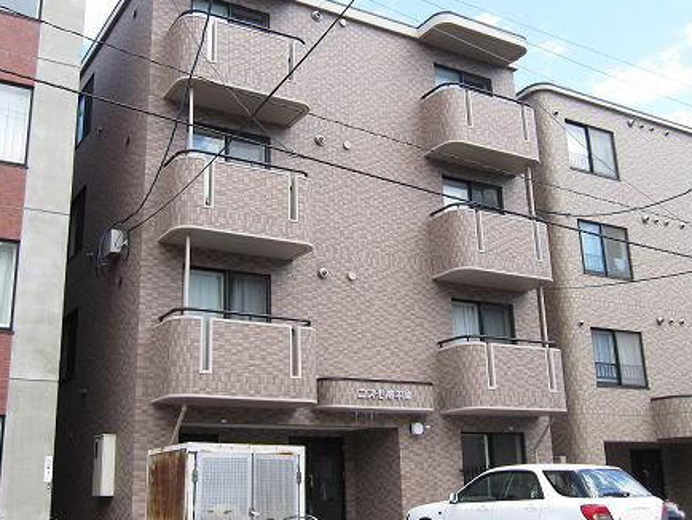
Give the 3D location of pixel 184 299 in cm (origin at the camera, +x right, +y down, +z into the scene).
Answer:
(-284, 68, 1478)

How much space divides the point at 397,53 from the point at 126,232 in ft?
26.0

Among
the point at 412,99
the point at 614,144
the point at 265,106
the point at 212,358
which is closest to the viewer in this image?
the point at 212,358

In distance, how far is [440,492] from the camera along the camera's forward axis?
56.6 ft

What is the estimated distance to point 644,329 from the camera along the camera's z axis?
2204cm

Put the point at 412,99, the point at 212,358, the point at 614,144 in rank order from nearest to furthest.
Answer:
1. the point at 212,358
2. the point at 412,99
3. the point at 614,144

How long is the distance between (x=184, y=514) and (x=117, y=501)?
19.7 feet

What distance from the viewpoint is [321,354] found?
16598 millimetres

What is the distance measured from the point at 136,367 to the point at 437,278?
6983 mm

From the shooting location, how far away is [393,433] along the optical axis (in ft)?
56.4

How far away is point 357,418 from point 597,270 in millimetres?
8716

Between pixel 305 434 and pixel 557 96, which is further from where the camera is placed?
pixel 557 96

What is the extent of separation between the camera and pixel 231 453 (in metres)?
9.74

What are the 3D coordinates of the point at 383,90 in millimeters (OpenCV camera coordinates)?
(861, -3911, 19390)

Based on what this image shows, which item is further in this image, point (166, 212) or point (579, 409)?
point (579, 409)

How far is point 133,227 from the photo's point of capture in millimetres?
16168

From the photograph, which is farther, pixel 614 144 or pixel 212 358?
pixel 614 144

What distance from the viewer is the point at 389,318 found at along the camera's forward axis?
17.8m

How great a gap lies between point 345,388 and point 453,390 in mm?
2777

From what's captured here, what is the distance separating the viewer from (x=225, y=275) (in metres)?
16.3

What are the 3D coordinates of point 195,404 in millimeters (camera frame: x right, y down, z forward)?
(-2634, 2519, 14741)

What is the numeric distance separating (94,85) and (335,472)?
10.7 meters

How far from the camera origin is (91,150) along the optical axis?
1970 cm
